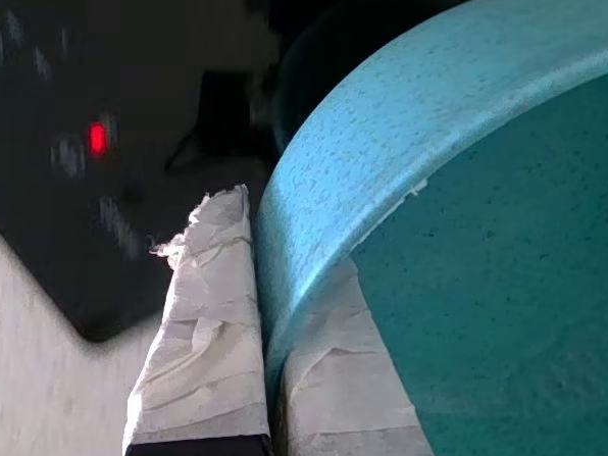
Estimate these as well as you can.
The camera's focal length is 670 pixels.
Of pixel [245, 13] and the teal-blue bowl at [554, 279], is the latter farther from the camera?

No.

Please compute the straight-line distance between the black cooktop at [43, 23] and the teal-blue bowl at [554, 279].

About 18.3 cm.

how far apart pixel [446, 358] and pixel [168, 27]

About 14.3 cm.

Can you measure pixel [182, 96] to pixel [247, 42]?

About 3.0 cm.

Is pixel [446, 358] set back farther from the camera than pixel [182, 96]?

No.

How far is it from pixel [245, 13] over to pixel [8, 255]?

About 13.3 cm.

